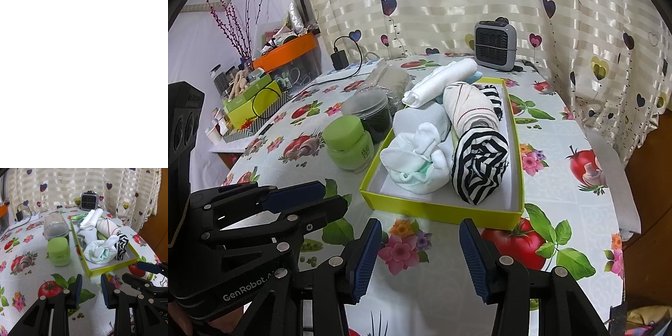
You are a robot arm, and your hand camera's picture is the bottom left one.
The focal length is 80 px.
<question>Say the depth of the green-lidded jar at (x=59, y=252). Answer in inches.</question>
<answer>6 inches</answer>
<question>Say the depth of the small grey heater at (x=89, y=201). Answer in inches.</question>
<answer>17 inches</answer>
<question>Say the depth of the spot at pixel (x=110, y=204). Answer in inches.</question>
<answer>22 inches</answer>
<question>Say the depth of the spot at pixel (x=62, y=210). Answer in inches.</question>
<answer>20 inches</answer>
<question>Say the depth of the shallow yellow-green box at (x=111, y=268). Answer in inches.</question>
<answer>7 inches</answer>
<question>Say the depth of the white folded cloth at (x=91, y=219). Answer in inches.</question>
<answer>8 inches</answer>
